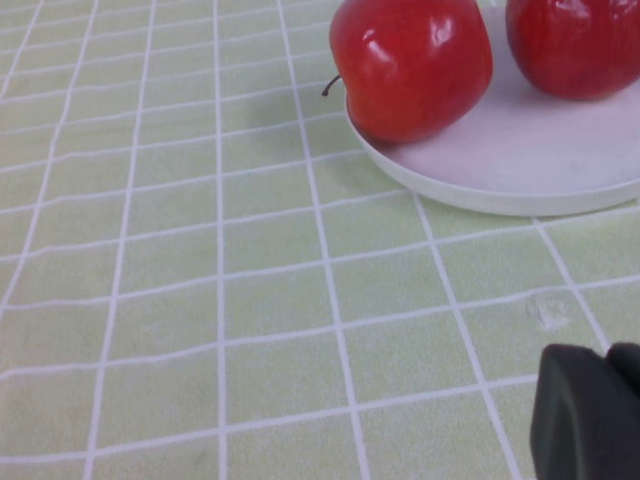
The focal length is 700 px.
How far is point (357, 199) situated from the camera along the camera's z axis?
343 mm

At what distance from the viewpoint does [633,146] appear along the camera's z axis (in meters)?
0.343

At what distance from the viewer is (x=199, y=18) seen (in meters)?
0.518

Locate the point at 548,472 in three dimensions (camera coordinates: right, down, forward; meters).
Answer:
(0.034, 0.035, 0.106)

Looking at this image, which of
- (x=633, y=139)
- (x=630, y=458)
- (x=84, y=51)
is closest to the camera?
(x=630, y=458)

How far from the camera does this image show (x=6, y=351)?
0.301 meters

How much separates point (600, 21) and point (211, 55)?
25.1cm

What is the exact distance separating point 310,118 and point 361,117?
0.063m

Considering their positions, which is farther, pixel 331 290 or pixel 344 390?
pixel 331 290

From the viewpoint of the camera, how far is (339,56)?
335mm

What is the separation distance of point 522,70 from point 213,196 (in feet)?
0.573

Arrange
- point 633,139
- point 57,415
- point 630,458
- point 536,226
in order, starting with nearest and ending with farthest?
1. point 630,458
2. point 57,415
3. point 536,226
4. point 633,139

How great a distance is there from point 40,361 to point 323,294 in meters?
0.121

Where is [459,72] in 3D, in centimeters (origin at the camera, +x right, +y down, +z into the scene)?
(6.4, -7.7, 32.5)

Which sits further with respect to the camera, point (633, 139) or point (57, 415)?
point (633, 139)

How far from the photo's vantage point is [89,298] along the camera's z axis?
31.8 centimetres

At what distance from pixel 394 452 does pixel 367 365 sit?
0.038 m

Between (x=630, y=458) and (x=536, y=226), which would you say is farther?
(x=536, y=226)

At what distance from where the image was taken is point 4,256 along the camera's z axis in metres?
0.348

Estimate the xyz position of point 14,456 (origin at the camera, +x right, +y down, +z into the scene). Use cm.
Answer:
(-11.3, 8.0, 26.2)

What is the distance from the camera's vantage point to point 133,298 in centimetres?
31.4

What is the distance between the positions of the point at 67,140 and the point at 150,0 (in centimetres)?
18.6

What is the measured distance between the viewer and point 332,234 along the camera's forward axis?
32.7 centimetres
